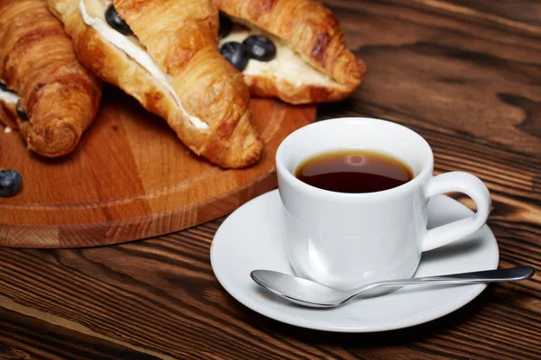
closer to viewer pixel 227,91 vs the white saucer	white saucer
the metal spoon z-depth (cm)	48
the white coffee cup depth (cm)	47
depth reading for the spoon handle at 465,277 (cm)	47
camera depth of the cup rim (cm)	46
greater camera distance (pixel 305,161, pixel 68,179)	pixel 68,179
pixel 228,148 camera distance (cm)	61
